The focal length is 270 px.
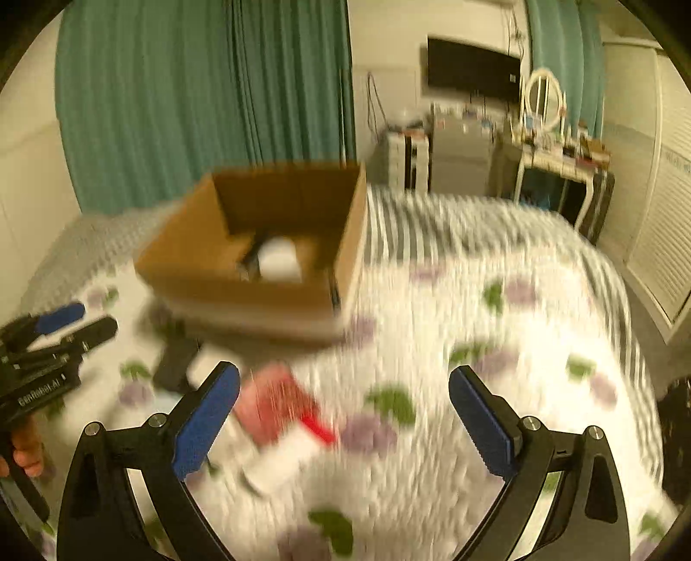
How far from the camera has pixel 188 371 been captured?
22.5 centimetres

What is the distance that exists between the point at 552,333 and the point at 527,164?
65.73 inches

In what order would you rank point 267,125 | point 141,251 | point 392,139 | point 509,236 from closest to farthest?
1. point 141,251
2. point 509,236
3. point 392,139
4. point 267,125

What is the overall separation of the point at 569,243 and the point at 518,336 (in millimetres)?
173

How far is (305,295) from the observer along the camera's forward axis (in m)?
0.184

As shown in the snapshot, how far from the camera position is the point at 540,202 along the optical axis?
151.5 centimetres

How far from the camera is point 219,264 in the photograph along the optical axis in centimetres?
34.9

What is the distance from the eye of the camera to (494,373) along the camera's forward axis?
0.664ft

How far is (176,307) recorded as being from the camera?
9.17 inches

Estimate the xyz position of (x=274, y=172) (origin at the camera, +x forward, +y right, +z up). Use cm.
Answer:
(30.5, -8.8, 14.7)

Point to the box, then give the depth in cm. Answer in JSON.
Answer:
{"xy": [242, 285], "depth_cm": 18.5}

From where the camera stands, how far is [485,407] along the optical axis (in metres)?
0.073

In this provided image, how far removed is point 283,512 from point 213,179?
1.267 feet

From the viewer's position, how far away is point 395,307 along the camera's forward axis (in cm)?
28.4

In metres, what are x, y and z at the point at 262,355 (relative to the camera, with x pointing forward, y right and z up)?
(0.258, -0.084, -0.068)

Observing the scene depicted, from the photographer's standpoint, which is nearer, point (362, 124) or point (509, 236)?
point (509, 236)

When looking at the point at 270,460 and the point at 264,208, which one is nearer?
the point at 270,460

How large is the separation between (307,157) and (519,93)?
5.942 ft
